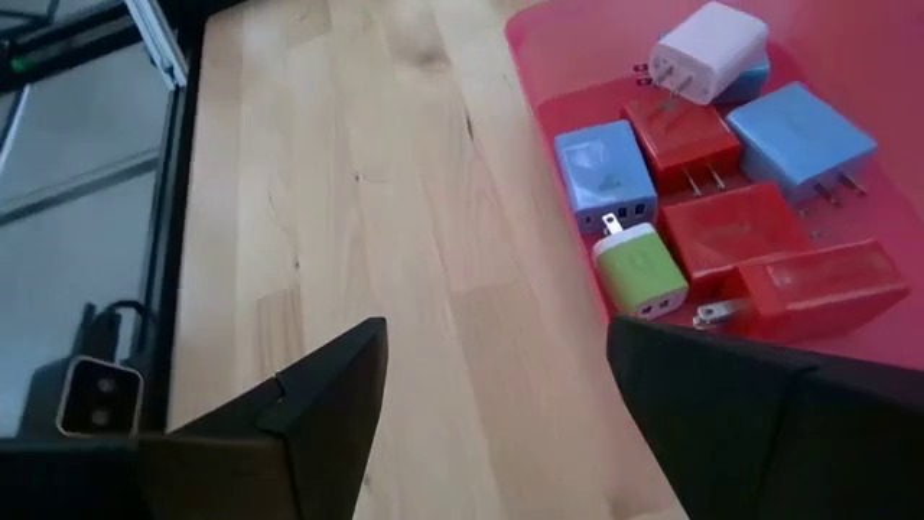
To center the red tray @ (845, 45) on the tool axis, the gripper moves 21.1 centimeters right and 7.7 centimeters up.
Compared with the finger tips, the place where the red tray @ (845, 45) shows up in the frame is higher.
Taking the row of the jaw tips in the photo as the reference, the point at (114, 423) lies below it.
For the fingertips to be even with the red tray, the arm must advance 19.9 centimeters.
